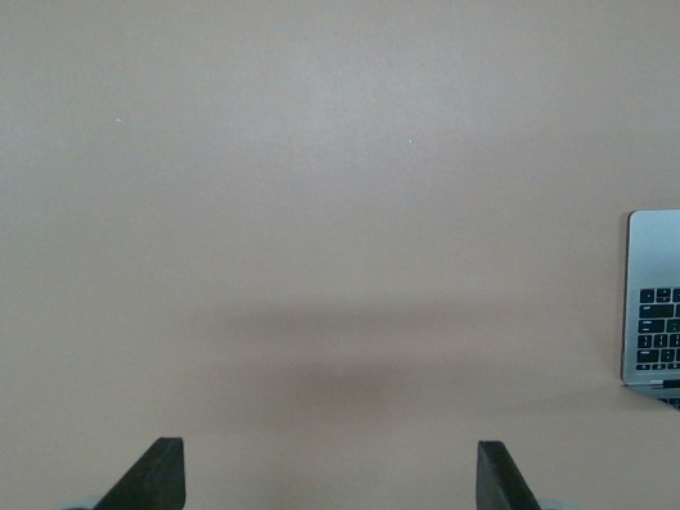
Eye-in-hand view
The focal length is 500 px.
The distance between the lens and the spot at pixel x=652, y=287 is 561 millimetres.
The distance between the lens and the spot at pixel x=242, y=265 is 589 millimetres.
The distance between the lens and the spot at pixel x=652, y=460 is 593 millimetres.
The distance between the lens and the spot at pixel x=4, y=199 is 593 millimetres.
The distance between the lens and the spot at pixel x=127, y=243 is 593 millimetres.
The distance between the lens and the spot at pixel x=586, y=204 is 559 millimetres.
